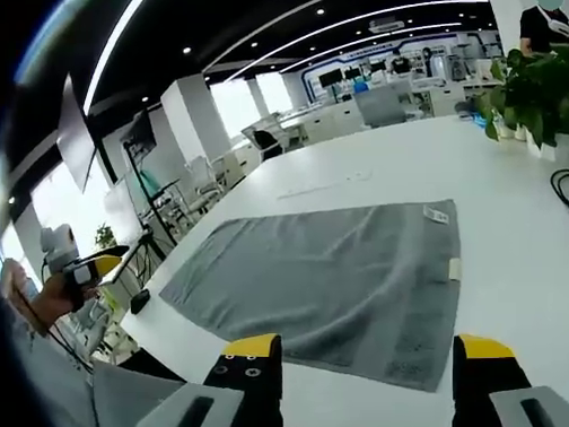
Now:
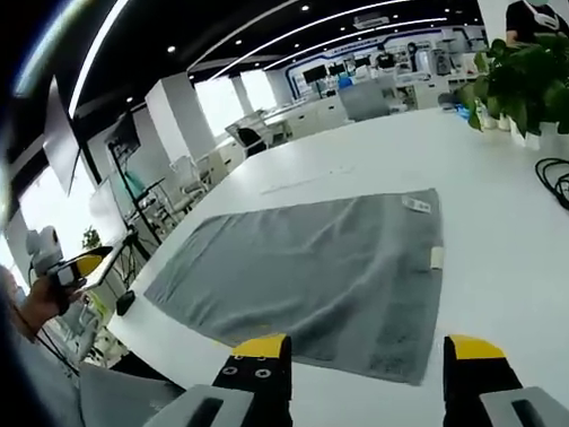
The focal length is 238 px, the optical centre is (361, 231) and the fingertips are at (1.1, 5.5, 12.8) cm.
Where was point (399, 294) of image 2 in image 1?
[416, 304]
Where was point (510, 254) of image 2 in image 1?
[525, 266]
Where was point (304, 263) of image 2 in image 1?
[323, 270]
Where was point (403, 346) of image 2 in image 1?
[420, 354]
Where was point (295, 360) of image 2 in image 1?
[311, 364]
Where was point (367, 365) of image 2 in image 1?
[385, 372]
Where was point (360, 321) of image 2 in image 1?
[379, 329]
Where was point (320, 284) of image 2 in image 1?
[338, 291]
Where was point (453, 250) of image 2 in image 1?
[469, 260]
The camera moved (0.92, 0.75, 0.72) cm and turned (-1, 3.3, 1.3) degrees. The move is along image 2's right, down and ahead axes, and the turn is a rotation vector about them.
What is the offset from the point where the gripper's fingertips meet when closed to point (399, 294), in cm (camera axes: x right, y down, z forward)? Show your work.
Match in image 1: (416, 304)
Lens distortion: small
Without the rotation = (416, 304) rotated by (1, -3.3, -1.3) degrees = (403, 298)
Shift in x = 403 - 399 = 4 px, too small to triangulate
Estimated depth: about 27.6 cm
Right of the camera: about 4.6 cm
Down from the camera: about 7.5 cm
From the fingertips = (right, down, depth) - fingertips = (4.6, 7.5, 27.6) - (1.1, 5.5, 12.8) = (3.5, 2.0, 14.8) cm
Between the fingers? no
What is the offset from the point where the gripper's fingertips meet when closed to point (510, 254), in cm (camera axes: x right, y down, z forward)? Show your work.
Match in image 1: (525, 266)
Lens distortion: too large to triangulate
Estimated depth: about 26.7 cm
Right of the camera: about 19.6 cm
Down from the camera: about 3.0 cm
From the fingertips = (right, down, depth) - fingertips = (19.6, 3.0, 26.7) - (1.1, 5.5, 12.8) = (18.5, -2.5, 13.9) cm
Between the fingers? no
